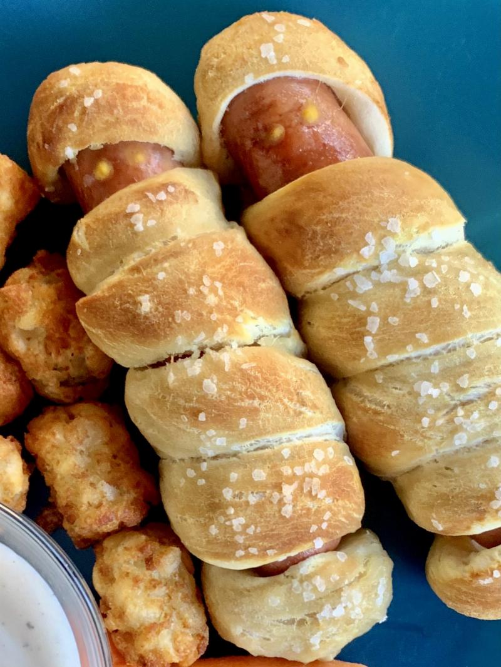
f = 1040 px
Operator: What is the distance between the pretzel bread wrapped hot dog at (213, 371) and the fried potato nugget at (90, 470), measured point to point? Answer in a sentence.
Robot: Going straight from the pretzel bread wrapped hot dog at (213, 371) to the fried potato nugget at (90, 470) covers 43 millimetres.
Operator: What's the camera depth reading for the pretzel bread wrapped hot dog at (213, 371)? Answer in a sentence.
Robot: The pretzel bread wrapped hot dog at (213, 371) sits 214 millimetres from the camera.
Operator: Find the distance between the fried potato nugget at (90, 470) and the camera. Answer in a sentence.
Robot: The picture puts the fried potato nugget at (90, 470) at a depth of 236 millimetres.
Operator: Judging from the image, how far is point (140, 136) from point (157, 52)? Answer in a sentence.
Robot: distance from point (140, 136) to point (157, 52) is roughly 40 millimetres
